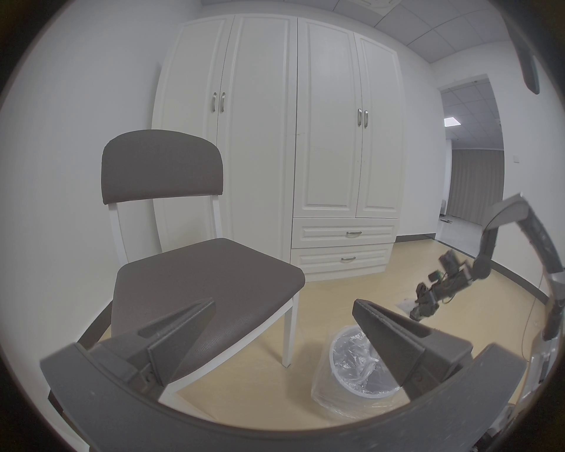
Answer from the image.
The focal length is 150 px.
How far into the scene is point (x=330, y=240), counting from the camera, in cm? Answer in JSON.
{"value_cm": 90.2}

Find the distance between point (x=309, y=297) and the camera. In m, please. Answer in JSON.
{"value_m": 0.843}

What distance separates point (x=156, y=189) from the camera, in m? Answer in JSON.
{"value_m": 0.347}

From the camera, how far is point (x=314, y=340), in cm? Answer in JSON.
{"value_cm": 56.8}

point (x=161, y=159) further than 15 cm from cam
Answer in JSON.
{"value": true}

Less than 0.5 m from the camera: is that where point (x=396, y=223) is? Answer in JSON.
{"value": false}

